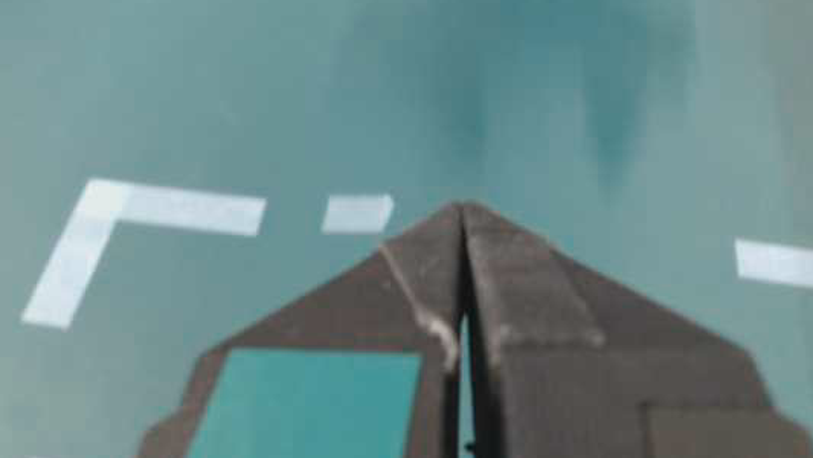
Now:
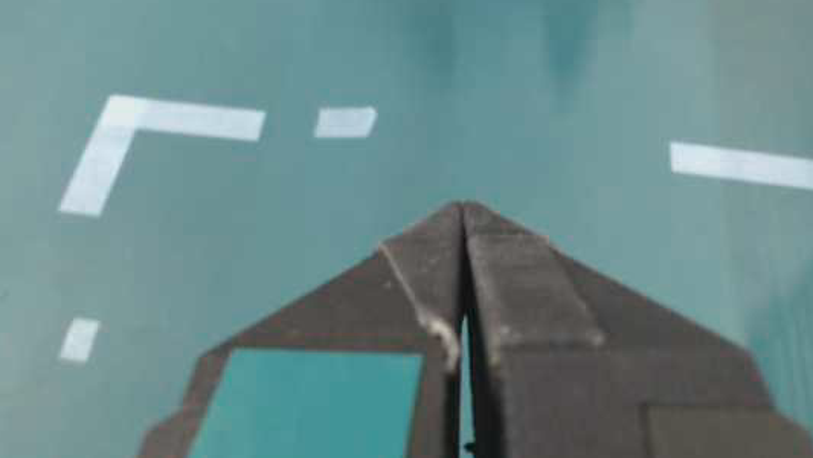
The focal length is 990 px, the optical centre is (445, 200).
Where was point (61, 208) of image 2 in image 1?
[25, 317]
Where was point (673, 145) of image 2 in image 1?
[739, 245]
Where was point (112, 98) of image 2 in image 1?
[91, 184]
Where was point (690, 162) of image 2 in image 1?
[759, 265]
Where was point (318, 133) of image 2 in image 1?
[326, 224]
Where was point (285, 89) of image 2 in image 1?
[290, 173]
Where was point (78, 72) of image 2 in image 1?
[55, 151]
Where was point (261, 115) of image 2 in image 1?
[261, 205]
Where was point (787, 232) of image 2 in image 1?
out of view
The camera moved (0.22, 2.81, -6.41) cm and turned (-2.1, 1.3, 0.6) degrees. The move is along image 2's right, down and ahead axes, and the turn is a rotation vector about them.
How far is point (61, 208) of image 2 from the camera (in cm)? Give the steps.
In image 1: (25, 317)
Lens distortion: small
Without the rotation = (25, 317) rotated by (2.1, -1.3, -0.6) degrees = (1, 286)
Parallax in y = 286 - 208 = 78 px
Pixels from centre = 286 - 200 = 86 px
Depth = (focal length * move down - pixels from centre * move ahead) / parallax = (990 * 2.81 - 86 * (-6.41)) / 78 = (2781.9 - (-551.26)) / 78 = 3333.16 / 78 = 42.7 cm
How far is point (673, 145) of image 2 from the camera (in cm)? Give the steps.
In image 1: (739, 245)
Lens distortion: small
Without the rotation = (739, 245) rotated by (2.1, -1.3, -0.6) degrees = (715, 206)
Parallax in y = 206 - 145 = 61 px
Pixels from centre = 206 - 200 = 6 px
Depth = (focal length * move down - pixels from centre * move ahead) / parallax = (990 * 2.81 - 6 * (-6.41)) / 61 = (2781.9 - (-38.46)) / 61 = 2820.36 / 61 = 46.2 cm
